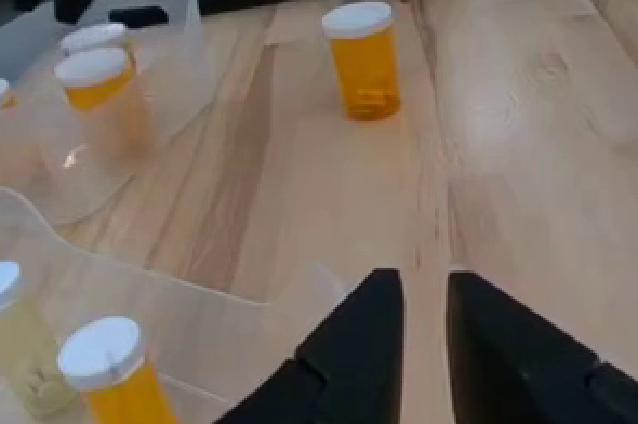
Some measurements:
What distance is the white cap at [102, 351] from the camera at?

Depth: 22.1 cm.

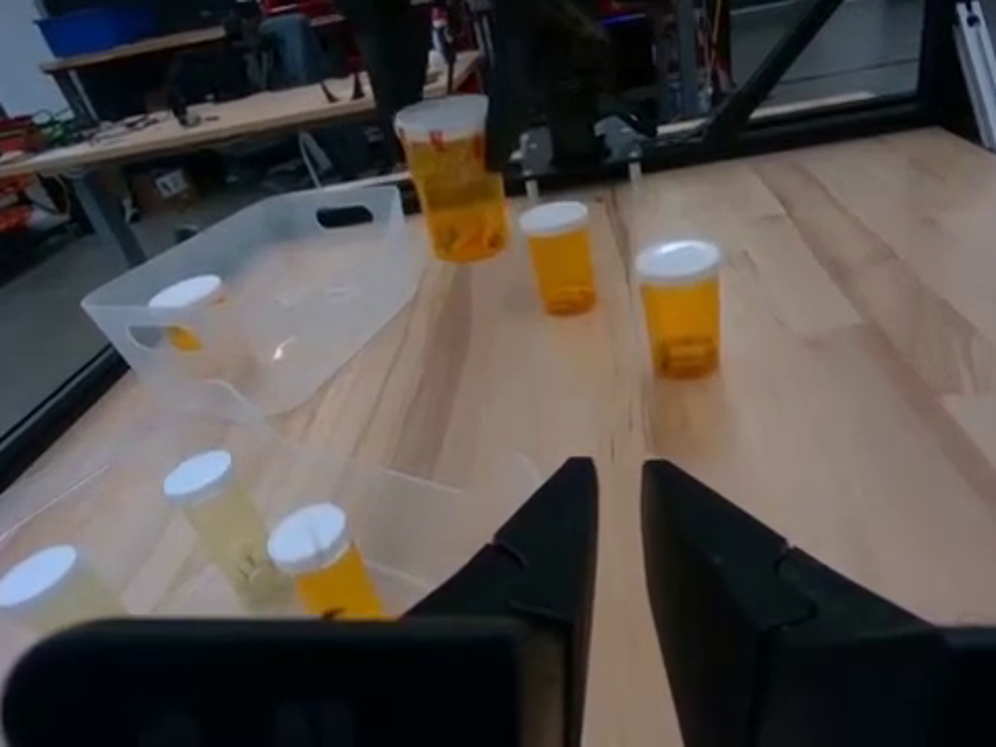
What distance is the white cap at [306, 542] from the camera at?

Depth: 22.0 cm.

